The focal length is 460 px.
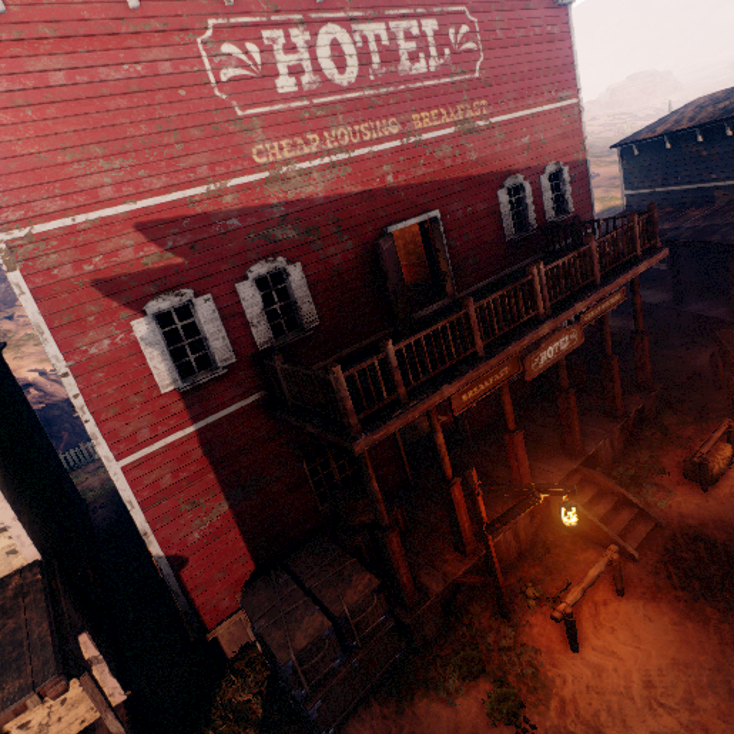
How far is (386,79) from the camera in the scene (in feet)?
33.4

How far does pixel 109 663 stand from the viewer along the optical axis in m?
8.23

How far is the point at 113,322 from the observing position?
747cm

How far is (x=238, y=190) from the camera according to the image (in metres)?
8.46

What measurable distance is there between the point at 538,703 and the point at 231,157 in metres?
10.6

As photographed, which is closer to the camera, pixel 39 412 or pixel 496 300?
pixel 496 300

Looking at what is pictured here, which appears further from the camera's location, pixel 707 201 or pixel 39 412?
pixel 39 412

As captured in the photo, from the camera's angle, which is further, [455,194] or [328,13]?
[455,194]

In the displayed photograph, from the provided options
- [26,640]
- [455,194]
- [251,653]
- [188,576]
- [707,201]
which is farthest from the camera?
[707,201]

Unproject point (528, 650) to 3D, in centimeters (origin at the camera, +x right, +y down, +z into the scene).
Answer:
(277, 493, 817)

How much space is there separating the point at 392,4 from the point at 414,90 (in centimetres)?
175

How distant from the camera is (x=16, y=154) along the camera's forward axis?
6443 millimetres

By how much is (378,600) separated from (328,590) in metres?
0.91

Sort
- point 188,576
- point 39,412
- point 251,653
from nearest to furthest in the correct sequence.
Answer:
point 188,576 → point 251,653 → point 39,412

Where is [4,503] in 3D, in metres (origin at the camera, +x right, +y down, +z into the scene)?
(-5.57, 2.10, 6.74)

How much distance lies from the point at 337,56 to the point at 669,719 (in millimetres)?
12772

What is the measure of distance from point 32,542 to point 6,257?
4.45 meters

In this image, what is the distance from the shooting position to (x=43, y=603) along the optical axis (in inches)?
250

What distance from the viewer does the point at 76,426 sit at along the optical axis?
24418 mm

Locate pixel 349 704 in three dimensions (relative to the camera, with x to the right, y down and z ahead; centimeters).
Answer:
(-32, 580, 793)

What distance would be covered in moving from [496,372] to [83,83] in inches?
328

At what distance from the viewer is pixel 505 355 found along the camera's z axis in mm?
8474

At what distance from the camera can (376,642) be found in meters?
8.22
